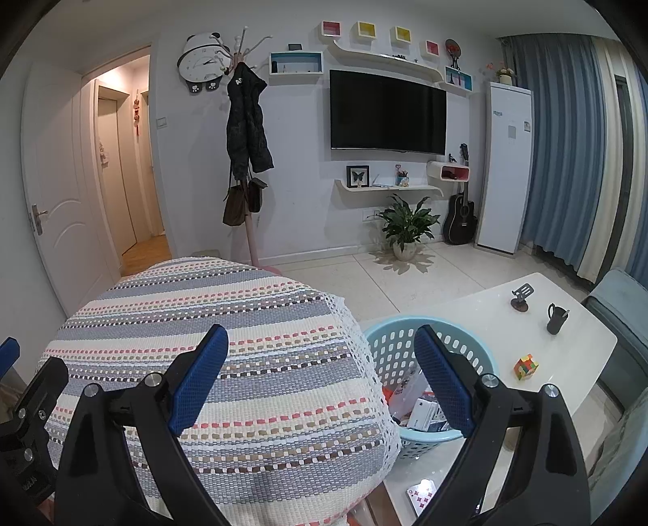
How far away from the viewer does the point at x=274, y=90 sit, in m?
Its depth is about 1.427 m.
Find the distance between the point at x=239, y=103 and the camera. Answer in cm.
109.1 cm or so.
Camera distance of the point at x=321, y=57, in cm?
About 132.4 cm.
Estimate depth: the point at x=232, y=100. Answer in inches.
42.6 in, roughly.
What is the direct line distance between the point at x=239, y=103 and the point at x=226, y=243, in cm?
roughly 108.7 cm
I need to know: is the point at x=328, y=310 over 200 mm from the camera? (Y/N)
Y
